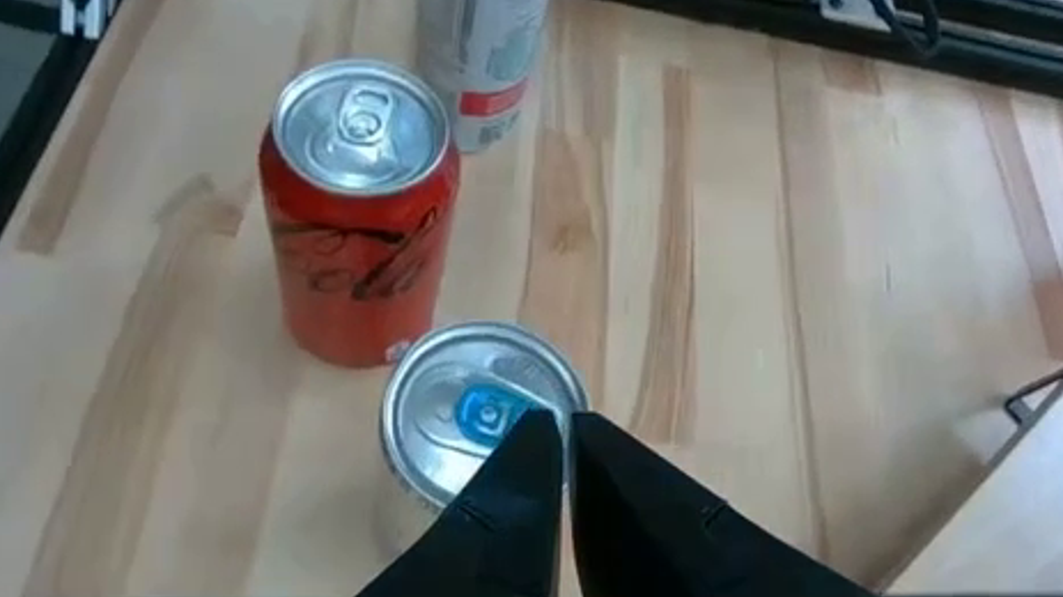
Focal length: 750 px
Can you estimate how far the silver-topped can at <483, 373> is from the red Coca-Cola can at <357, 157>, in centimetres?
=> 8.5
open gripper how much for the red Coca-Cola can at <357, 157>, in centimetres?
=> 5.8
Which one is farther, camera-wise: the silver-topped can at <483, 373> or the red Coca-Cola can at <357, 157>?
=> red Coca-Cola can
